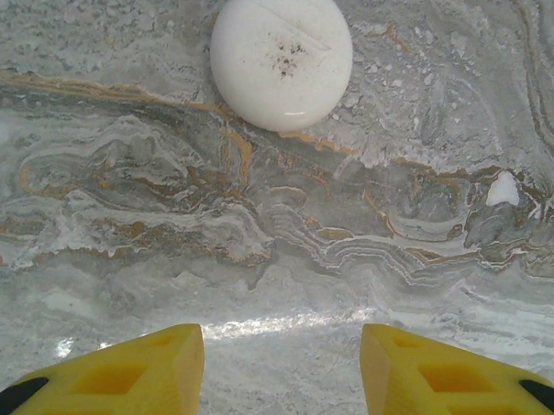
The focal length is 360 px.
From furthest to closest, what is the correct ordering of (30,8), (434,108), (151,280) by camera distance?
(434,108), (151,280), (30,8)

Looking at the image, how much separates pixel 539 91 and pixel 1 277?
24.3 centimetres

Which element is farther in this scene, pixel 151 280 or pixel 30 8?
pixel 151 280

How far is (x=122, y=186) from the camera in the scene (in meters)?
0.13

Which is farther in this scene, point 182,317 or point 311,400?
point 311,400

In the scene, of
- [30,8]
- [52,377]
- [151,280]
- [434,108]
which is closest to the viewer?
[52,377]

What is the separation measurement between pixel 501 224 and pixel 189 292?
15.8 cm

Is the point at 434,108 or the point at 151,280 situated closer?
the point at 151,280

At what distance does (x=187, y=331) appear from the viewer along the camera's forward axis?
0.263ft

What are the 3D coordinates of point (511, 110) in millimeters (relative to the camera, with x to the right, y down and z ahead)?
(113, -47, 171)

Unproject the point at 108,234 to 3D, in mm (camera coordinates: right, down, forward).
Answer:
(-61, 10, 129)

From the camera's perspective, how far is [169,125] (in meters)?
0.13

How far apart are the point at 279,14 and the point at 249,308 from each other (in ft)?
0.36

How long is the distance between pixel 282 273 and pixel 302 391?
61mm

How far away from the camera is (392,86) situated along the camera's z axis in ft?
0.49

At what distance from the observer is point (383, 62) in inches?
5.81

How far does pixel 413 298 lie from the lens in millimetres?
176

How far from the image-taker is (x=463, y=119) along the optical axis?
0.539 feet

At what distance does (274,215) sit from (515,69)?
0.13m

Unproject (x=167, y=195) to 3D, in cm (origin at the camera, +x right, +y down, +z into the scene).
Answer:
(-4.0, -0.4, 13.3)

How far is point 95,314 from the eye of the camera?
13.4 centimetres

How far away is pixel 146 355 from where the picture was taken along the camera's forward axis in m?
0.07

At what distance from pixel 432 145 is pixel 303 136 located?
0.06 metres
